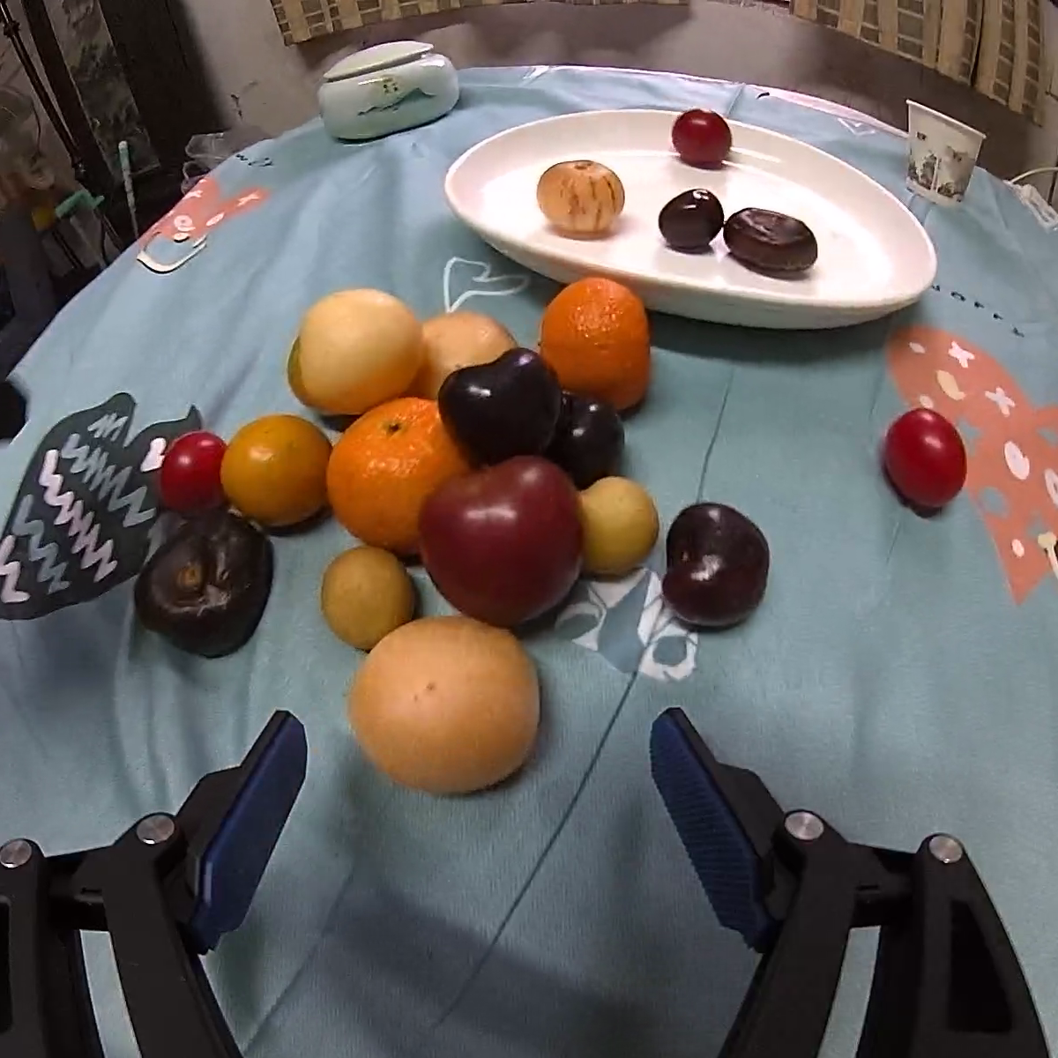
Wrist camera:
Input: From the camera's view, which way should the pale orange fruit seen at 445,703 be slid if it is meant to get closer to the lone red fruit seen at 922,457 sideways: right or left?
Output: Right
Input: With a barrier placed midway between the lone red fruit seen at 922,457 and the pale orange fruit seen at 445,703, which side of it in the image, left or right, would the arm reach to grab the pale orange fruit seen at 445,703?
Output: Left
